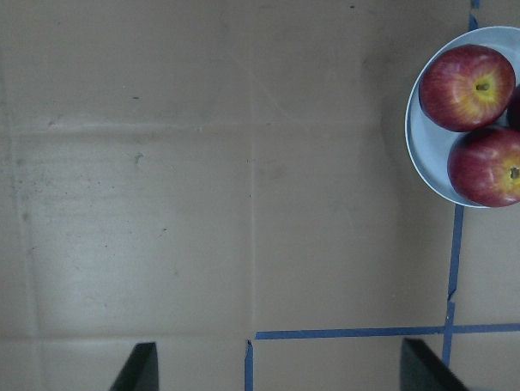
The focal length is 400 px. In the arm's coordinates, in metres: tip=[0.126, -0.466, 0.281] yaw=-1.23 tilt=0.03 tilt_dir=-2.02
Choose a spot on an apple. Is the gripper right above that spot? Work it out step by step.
Apple: pixel (467, 85)
Where the gripper would land: (252, 229)
Gap right in the picture ≈ 0.190 m
Gap up in the picture ≈ 0.138 m
Picture right, in the arm's axes = (cos(yaw), sin(yaw)) = (cos(-1.23), sin(-1.23)) = (0.334, -0.942)
Picture up, in the arm's axes = (-sin(yaw), cos(yaw)) = (0.942, 0.334)
Move = gap right × picture right + gap up × picture up = 0.190 × (0.334, -0.942) + 0.138 × (0.942, 0.334) = (0.193, -0.133) m
Goal = tip + move = (0.126, -0.466) + (0.193, -0.133) = (0.319, -0.599) m
Length of the move = √(0.193² + (-0.133)²) = 0.234 m
Lined up (within 0.02 m)? 0.234 ≥ 0.02, so no
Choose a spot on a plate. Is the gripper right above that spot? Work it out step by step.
Plate: pixel (429, 141)
Where the gripper would land: (252, 229)
Gap right in the picture ≈ 0.190 m
Gap up in the picture ≈ 0.092 m
Picture right, in the arm's axes = (cos(yaw), sin(yaw)) = (cos(-1.23), sin(-1.23)) = (0.334, -0.942)
Picture up, in the arm's axes = (-sin(yaw), cos(yaw)) = (0.942, 0.334)
Move = gap right × picture right + gap up × picture up = 0.190 × (0.334, -0.942) + 0.092 × (0.942, 0.334) = (0.150, -0.148) m
Goal = tip + move = (0.126, -0.466) + (0.150, -0.148) = (0.276, -0.614) m
Length of the move = √(0.150² + (-0.148)²) = 0.211 m
Lined up (within 0.02 m)? 0.211 ≥ 0.02, so no
